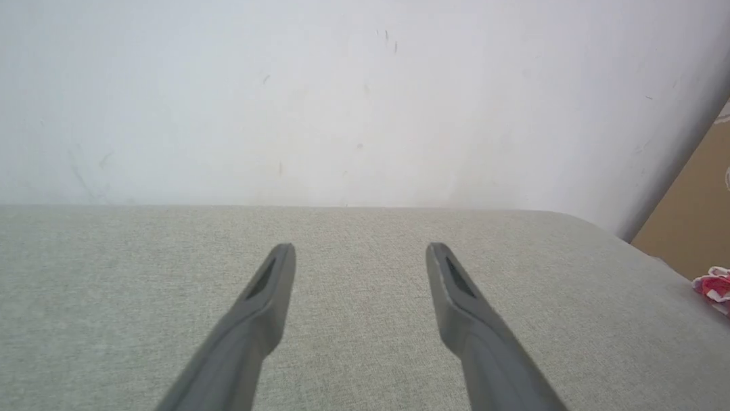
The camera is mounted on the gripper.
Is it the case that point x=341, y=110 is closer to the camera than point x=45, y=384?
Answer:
No.
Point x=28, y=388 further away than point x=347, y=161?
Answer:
No.
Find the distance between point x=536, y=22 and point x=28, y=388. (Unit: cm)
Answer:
roughly 72 cm
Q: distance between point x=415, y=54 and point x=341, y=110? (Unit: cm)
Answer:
Somewhere around 14 cm.
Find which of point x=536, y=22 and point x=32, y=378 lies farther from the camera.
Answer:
My answer is point x=536, y=22.
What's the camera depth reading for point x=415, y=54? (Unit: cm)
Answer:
Its depth is about 51 cm.
